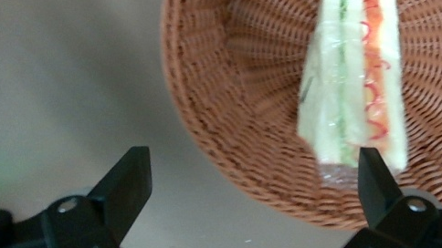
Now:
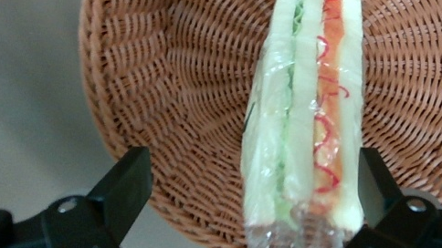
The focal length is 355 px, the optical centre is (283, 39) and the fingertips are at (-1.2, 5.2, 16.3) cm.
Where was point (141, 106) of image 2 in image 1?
[208, 87]
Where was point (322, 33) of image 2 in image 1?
[365, 18]
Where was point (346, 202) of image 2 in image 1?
[394, 147]
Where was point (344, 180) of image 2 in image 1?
[391, 130]
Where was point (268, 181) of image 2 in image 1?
[333, 131]
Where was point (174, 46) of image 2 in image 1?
[233, 37]
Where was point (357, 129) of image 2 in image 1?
[398, 92]
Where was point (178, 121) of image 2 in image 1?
[237, 101]
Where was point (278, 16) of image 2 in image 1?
[327, 7]
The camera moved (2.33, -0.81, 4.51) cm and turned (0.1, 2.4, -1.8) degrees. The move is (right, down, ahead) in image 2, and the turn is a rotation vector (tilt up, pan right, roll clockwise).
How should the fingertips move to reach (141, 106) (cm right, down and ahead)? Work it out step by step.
Match in image 1: (208, 87)
Lens distortion: small
Corrected for the turn = (208, 87) rotated by (-0.1, -2.4, 1.8) degrees = (191, 85)
Shift in x = 191 − 141 = 50 px
Pixels from centre = 191 − 283 = -92 px
Depth = (focal length × move right − pixels from centre × move ahead) ÷ shift = (355 × 2.33 − (-92) × 4.51) ÷ 50 = (827.15 − (-414.92)) ÷ 50 = 1242.07 ÷ 50 = 24.8 cm
Right of the camera = (x − centre x) × depth ÷ focal length = (141 − 283) × 24.8 ÷ 355 = -9.9 cm
Down from the camera = (y − centre y) × depth ÷ focal length = (106 − 39) × 24.8 ÷ 355 = 4.7 cm
Offset = (right, down, depth) − fingertips = (-9.9, 4.7, 24.8) − (-1.2, 5.2, 16.3) = (-8.7, -0.5, 8.5) cm
Between the fingers? no
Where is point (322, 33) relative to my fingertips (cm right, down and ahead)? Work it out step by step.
Match in image 1: (365, 18)
Lens distortion: small
Corrected for the turn = (365, 18) rotated by (-0.1, -2.4, 1.8) degrees = (350, 21)
Shift in x = 350 − 322 = 28 px
Pixels from centre = 350 − 283 = 67 px
Depth = (focal length × move right − pixels from centre × move ahead) ÷ shift = (355 × 2.33 − 67 × 4.51) ÷ 28 = (827.15 − 302.17) ÷ 28 = 524.98 ÷ 28 = 18.7 cm
Right of the camera = (x − centre x) × depth ÷ focal length = (322 − 283) × 18.7 ÷ 355 = 2.1 cm
Down from the camera = (y − centre y) × depth ÷ focal length = (33 − 39) × 18.7 ÷ 355 = -0.3 cm
Offset = (right, down, depth) − fingertips = (2.1, -0.3, 18.7) − (-1.2, 5.2, 16.3) = (3.3, -5.5, 2.4) cm
Between the fingers? no
